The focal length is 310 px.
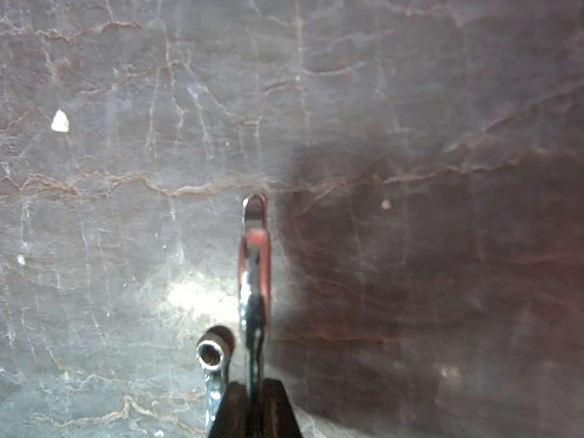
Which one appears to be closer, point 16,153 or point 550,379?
point 550,379

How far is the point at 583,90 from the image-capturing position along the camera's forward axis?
0.289ft

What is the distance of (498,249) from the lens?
3.74 inches

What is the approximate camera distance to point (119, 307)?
0.118 m

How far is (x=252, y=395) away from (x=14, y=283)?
0.423 feet

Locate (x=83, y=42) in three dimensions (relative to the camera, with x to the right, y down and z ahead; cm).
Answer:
(-7.9, -6.2, 10.8)

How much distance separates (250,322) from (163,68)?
8.6cm

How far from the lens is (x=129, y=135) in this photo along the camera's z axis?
109 millimetres

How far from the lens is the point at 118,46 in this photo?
0.106 meters

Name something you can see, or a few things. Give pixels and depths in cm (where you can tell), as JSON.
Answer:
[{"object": "thin wrench", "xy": [253, 266]}, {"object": "loose wrench", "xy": [211, 352], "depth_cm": 11.2}]

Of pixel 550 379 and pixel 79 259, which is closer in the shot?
pixel 550 379

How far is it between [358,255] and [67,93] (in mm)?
124

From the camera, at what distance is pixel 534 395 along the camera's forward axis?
0.320ft

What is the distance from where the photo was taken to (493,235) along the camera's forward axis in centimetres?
9.5

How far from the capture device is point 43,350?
12.8 cm

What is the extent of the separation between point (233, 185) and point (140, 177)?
3.8cm

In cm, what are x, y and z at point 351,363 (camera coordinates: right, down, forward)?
(1.9, 4.6, 10.5)
